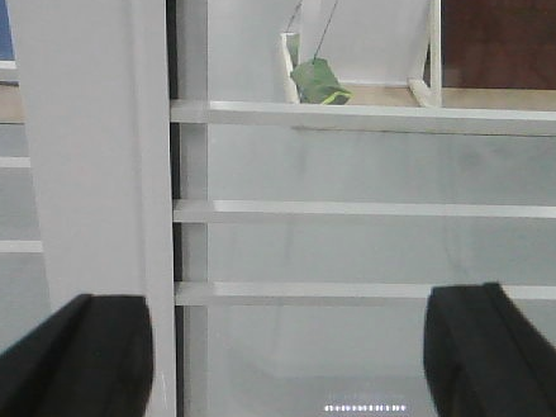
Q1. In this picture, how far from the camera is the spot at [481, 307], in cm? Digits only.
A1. 10.2

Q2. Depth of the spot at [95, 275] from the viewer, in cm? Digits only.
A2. 39.0

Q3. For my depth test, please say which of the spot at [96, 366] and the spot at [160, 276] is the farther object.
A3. spot at [160, 276]

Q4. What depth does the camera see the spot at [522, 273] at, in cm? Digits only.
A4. 41.6

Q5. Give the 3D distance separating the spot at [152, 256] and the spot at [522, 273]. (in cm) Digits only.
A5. 24.0

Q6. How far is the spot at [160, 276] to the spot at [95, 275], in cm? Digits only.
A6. 3.9

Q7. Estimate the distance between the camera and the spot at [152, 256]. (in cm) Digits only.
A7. 38.5

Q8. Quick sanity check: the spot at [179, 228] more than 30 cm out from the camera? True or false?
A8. True

